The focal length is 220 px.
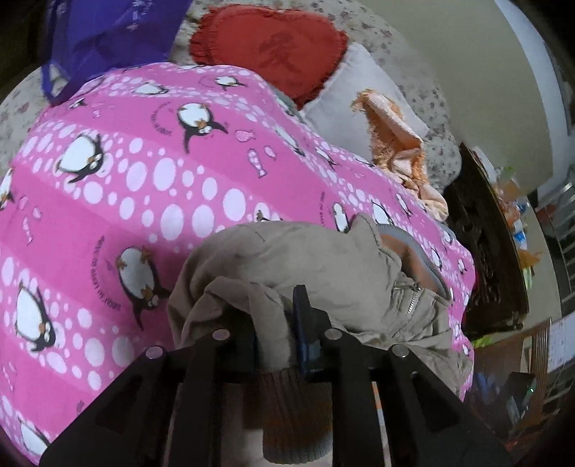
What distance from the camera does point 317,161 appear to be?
0.27 meters

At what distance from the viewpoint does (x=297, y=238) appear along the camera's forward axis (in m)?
0.15

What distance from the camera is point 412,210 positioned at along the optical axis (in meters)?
0.39

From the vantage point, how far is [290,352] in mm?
82

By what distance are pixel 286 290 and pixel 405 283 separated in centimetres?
17.3

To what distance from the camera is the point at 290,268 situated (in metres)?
0.14

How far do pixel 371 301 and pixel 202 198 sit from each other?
160 mm

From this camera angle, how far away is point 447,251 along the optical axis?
0.43 metres

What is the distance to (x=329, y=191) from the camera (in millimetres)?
244

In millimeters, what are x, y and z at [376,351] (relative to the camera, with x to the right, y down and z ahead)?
(39, 45, 72)

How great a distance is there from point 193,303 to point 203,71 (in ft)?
1.11

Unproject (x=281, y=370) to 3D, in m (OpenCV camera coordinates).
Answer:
(0.002, 0.054, 0.077)

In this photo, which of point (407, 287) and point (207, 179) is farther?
point (407, 287)

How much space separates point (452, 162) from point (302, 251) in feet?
3.31

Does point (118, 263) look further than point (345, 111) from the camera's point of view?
No

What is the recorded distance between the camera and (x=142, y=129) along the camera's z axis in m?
0.14

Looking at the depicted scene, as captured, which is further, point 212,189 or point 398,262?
point 398,262
